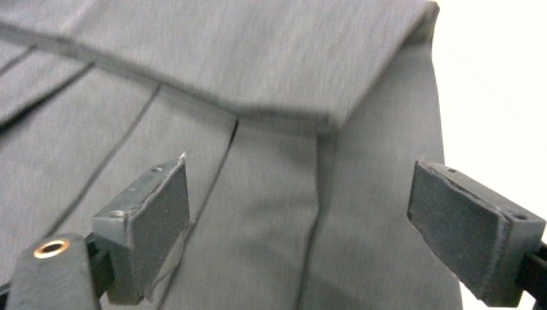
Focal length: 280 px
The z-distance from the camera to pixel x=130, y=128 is 16.8 cm.
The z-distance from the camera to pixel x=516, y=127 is 15.8 cm.
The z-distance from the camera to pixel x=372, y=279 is 12.9 cm.
